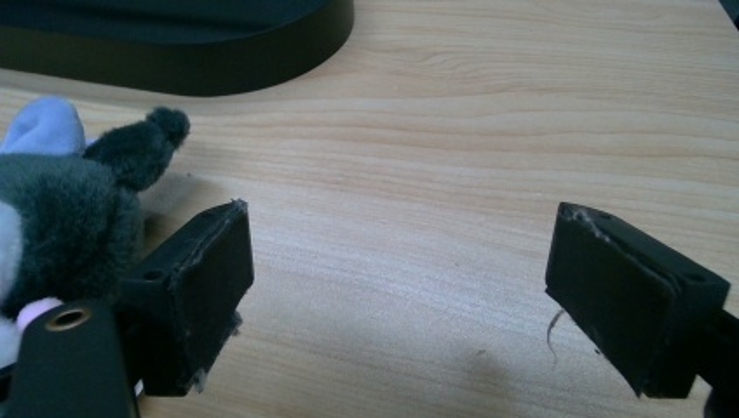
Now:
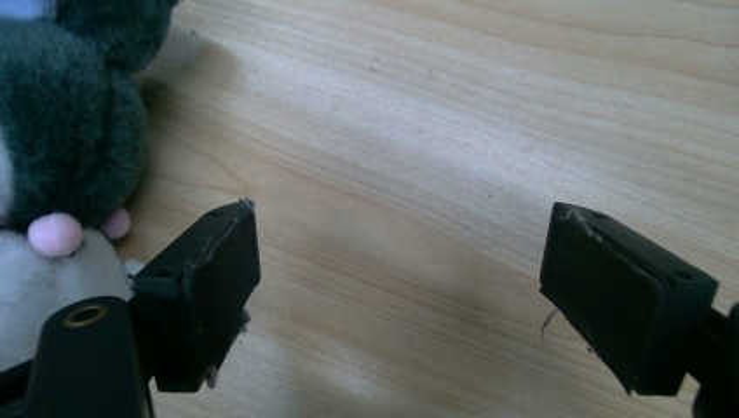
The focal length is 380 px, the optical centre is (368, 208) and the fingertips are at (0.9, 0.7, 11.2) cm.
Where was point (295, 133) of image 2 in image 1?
[272, 236]
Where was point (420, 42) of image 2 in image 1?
[374, 159]
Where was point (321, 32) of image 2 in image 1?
[293, 162]
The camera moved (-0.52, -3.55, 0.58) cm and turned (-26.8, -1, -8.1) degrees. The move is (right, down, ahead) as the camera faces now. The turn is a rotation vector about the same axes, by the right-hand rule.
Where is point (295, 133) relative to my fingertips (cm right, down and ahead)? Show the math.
Match in image 1: (272, 236)
Lens distortion: small
With the camera's turn undone = (272, 236) rotated by (26.8, 1, 8.1) degrees = (281, 36)
Shift in y = 36 - 133 = -97 px
Pixels from centre = 36 - 208 = -172 px
Depth = (focal length * move down - pixels from centre * move ahead) / shift = (380 * (-3.55) - (-172) * 0.58) / (-97) = (-1349 - (-99.76)) / (-97) = -1249.24 / (-97) = 12.9 cm
Right of the camera = (x - centre x) * depth / focal length = (295 - 368) * 12.9 / 380 = -2.5 cm
Down from the camera = (y - centre y) * depth / focal length = (133 - 208) * 12.9 / 380 = -2.5 cm
From the fingertips = (right, down, depth) - fingertips = (-2.5, -2.5, 12.9) - (0.9, 0.7, 11.2) = (-3.4, -3.2, 1.7) cm
Is that point where the fingertips would close? no
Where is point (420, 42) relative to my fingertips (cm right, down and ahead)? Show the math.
Match in image 1: (374, 159)
Lens distortion: small
With the camera's turn undone = (374, 159) rotated by (26.8, 1, 8.1) degrees = (405, -47)
Shift in y = -47 - 42 = -89 px
Pixels from centre = -47 - 208 = -255 px
Depth = (focal length * move down - pixels from centre * move ahead) / shift = (380 * (-3.55) - (-255) * 0.58) / (-89) = (-1349 - (-147.9)) / (-89) = -1201.1 / (-89) = 13.5 cm
Right of the camera = (x - centre x) * depth / focal length = (420 - 368) * 13.5 / 380 = 1.8 cm
Down from the camera = (y - centre y) * depth / focal length = (42 - 208) * 13.5 / 380 = -5.9 cm
From the fingertips = (right, down, depth) - fingertips = (1.8, -5.9, 13.5) - (0.9, 0.7, 11.2) = (0.9, -6.6, 2.3) cm
Is that point where the fingertips would close? no
